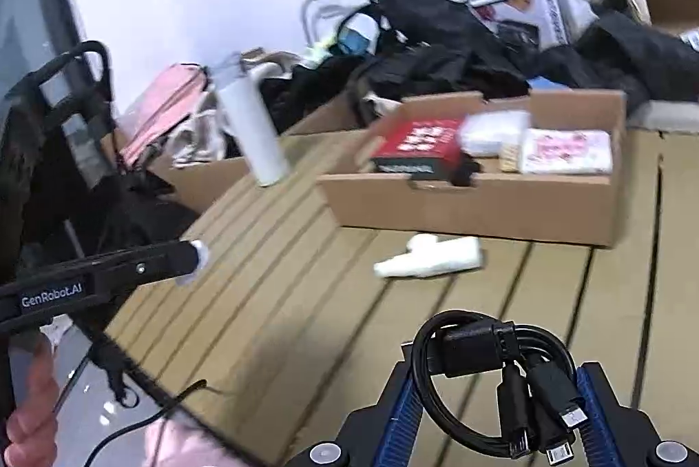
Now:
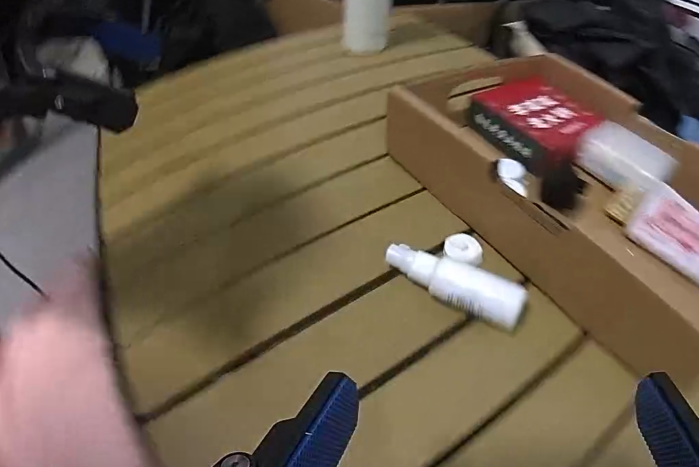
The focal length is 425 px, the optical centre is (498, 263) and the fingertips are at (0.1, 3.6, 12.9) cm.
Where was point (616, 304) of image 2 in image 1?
[539, 212]
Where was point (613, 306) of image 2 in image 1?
[538, 214]
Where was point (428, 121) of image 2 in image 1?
[353, 181]
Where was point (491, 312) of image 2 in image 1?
[463, 263]
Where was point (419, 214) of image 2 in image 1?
[384, 245]
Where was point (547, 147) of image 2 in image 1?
[439, 157]
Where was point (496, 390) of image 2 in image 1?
[492, 306]
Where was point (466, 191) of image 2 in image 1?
[403, 209]
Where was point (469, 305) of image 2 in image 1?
[447, 268]
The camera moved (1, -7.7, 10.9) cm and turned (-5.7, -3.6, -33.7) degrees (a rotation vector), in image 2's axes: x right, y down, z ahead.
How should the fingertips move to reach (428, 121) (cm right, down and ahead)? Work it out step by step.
In image 1: (353, 181)
Lens distortion: small
Without the rotation = (353, 181) rotated by (5.7, 3.6, 33.7) degrees = (459, 79)
Parallax in y = 79 - 121 = -42 px
Pixels from centre = 79 - 263 = -184 px
Depth = (focal length * move down - pixels from centre * move ahead) / parallax = (425 * (-7.7) - (-184) * 10.9) / (-42) = (-3272.5 - (-2005.6)) / (-42) = -1266.9 / (-42) = 30.2 cm
Right of the camera: about -5.2 cm
Down from the camera: about -10.6 cm
Offset = (right, down, depth) - fingertips = (-5.2, -10.6, 30.2) - (0.1, 3.6, 12.9) = (-5.3, -14.2, 17.3) cm
Is that point where the fingertips would close? no
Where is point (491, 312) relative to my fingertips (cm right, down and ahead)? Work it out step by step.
In image 1: (463, 263)
Lens distortion: small
Without the rotation = (463, 263) rotated by (5.7, 3.6, 33.7) degrees = (506, 211)
Parallax in y = 211 - 312 = -101 px
Pixels from centre = 211 - 263 = -52 px
Depth = (focal length * move down - pixels from centre * move ahead) / parallax = (425 * (-7.7) - (-52) * 10.9) / (-101) = (-3272.5 - (-566.8)) / (-101) = -2705.7 / (-101) = 26.8 cm
Right of the camera = (x - centre x) * depth / focal length = (491 - 498) * 26.8 / 425 = -0.4 cm
Down from the camera = (y - centre y) * depth / focal length = (312 - 263) * 26.8 / 425 = 3.1 cm
Offset = (right, down, depth) - fingertips = (-0.4, 3.1, 26.8) - (0.1, 3.6, 12.9) = (-0.5, -0.5, 13.9) cm
Is that point where the fingertips would close? no
